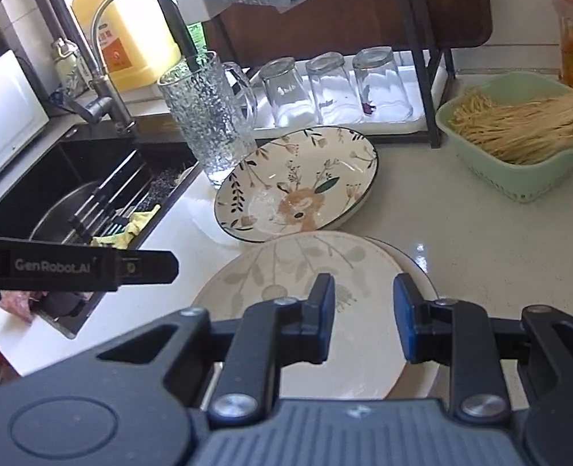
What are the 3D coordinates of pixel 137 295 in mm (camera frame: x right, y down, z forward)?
(-165, 70, 442)

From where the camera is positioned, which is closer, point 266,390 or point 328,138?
point 266,390

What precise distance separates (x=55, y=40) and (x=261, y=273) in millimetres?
1195

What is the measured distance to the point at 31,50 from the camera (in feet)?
3.440

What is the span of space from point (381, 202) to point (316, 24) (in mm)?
249

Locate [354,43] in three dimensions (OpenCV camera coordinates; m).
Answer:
(0.080, -0.232, 0.478)

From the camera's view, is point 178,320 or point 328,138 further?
point 328,138

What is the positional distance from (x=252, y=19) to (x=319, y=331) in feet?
1.700

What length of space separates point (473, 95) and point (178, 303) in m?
0.360

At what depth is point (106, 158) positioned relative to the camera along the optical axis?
907 millimetres

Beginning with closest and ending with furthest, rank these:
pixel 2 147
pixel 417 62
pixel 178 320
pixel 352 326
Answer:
pixel 178 320 → pixel 352 326 → pixel 417 62 → pixel 2 147

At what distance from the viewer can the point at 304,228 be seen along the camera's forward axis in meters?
0.413

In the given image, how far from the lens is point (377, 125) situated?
18.13 inches

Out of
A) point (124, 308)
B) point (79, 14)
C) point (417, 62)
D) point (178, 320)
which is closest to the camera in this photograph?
point (178, 320)

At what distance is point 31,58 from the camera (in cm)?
105.5

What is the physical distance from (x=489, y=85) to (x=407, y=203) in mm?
151

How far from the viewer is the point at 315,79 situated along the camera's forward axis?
49.8 centimetres

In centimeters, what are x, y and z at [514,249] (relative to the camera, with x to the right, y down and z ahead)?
(18.4, 1.8, 30.9)

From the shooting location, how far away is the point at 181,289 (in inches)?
16.69

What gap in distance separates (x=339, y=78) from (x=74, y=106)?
569 millimetres

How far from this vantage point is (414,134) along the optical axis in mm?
441

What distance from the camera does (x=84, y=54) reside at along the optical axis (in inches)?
28.18

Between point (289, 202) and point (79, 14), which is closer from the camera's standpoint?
point (289, 202)
